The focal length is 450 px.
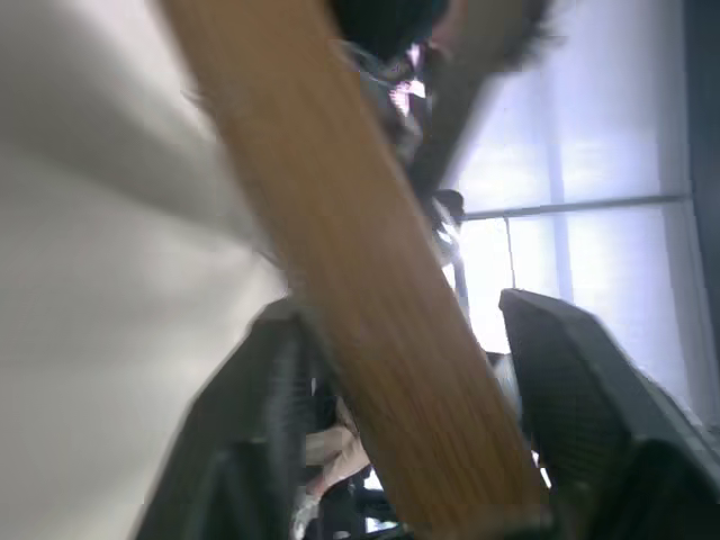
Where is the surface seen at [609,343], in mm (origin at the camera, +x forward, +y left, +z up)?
(70, -40, -11)

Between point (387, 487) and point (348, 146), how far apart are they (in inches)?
2.54

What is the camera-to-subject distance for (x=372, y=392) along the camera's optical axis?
8.1cm

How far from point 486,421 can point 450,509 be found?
17mm

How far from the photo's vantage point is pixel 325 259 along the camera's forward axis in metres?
0.083

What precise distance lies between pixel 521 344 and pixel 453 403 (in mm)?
23

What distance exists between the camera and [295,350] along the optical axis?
0.078 m

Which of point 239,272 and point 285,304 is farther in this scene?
point 239,272

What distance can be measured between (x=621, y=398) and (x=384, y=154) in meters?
0.056

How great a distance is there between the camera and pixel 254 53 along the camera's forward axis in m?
0.086

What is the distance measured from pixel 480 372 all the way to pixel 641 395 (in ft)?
0.083

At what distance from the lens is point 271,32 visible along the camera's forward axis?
0.086m

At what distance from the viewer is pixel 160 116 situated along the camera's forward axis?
186 millimetres

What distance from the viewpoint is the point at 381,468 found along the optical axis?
82 millimetres

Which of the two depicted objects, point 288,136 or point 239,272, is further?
point 239,272

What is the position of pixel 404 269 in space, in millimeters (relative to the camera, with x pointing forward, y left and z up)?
(82, -8, 0)

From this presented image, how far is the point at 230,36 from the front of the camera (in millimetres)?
85

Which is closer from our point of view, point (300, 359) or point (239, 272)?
point (300, 359)

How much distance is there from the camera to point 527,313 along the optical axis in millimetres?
89

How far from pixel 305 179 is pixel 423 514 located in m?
0.066

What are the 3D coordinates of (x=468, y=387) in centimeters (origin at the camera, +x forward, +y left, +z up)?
(7.9, -1.9, -2.1)
